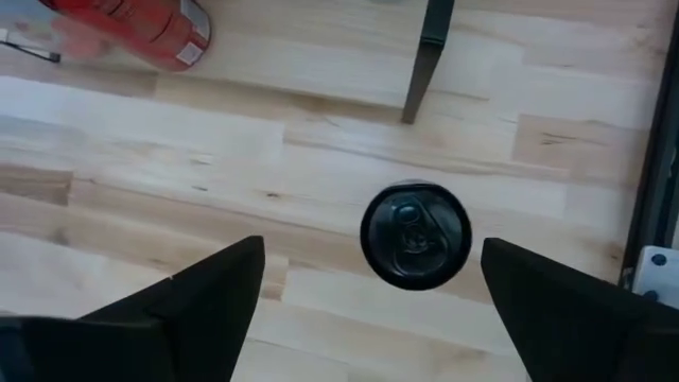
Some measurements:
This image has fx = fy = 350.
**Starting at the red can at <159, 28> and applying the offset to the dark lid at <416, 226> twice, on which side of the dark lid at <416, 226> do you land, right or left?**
right

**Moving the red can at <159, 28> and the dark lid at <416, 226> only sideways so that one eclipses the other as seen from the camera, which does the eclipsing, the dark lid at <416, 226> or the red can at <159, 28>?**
the dark lid

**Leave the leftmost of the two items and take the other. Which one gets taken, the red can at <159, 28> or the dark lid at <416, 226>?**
the dark lid

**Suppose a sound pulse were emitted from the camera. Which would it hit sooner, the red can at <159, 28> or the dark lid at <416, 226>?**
the dark lid

